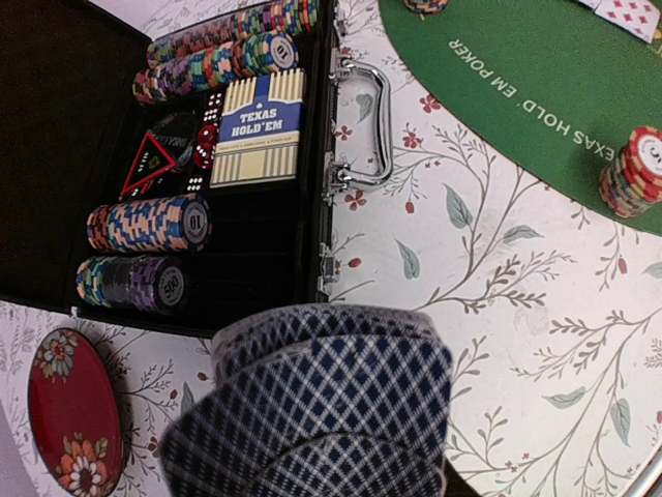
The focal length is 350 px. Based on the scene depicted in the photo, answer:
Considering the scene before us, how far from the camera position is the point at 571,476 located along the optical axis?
14.4cm

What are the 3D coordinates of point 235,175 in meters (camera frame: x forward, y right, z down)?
(0.231, -0.063, -0.046)

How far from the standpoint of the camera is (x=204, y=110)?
266 millimetres

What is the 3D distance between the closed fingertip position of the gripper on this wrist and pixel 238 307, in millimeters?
140

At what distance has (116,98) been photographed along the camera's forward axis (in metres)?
0.286

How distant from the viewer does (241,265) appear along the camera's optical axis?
22.5cm

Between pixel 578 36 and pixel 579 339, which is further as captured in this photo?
pixel 578 36

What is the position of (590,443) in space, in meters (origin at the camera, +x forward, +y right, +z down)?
(0.147, 0.157, 0.119)

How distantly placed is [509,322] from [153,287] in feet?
0.709

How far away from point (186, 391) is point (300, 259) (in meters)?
0.135

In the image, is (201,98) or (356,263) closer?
(356,263)

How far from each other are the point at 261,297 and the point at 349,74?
169mm

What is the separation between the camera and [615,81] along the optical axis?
0.647 feet

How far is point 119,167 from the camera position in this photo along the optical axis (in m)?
0.267

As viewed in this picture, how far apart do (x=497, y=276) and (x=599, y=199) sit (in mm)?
92

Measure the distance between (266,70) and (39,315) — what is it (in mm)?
345

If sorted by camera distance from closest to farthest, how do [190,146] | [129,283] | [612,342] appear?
[612,342]
[129,283]
[190,146]

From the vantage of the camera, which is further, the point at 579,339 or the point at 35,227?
the point at 35,227

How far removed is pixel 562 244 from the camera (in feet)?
0.608

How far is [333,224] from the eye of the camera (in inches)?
9.03

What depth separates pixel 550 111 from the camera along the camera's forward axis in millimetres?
207

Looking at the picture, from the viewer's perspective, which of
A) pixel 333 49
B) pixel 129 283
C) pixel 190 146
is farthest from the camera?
pixel 190 146

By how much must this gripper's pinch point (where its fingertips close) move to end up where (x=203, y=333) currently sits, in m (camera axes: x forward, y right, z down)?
(0.102, -0.074, 0.001)

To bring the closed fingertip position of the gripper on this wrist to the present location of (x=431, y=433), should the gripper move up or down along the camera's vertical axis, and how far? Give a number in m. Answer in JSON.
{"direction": "up", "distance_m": 0.019}

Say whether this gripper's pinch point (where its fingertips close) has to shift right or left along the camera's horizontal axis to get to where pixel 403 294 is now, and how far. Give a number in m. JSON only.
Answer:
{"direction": "right", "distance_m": 0.045}

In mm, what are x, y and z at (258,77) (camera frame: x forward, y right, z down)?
(245, -53, -127)

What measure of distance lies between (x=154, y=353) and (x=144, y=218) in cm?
10.3
